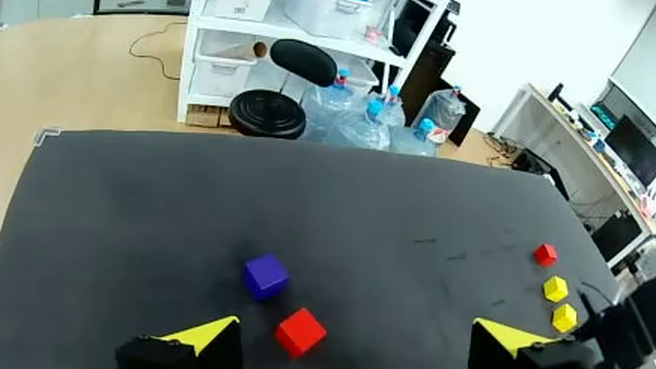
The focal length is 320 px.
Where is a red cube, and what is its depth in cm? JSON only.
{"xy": [301, 332], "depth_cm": 24.8}
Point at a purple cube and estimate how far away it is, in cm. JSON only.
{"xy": [265, 276], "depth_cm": 26.9}
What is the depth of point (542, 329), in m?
0.401
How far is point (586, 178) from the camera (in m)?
2.499
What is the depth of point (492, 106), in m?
2.557
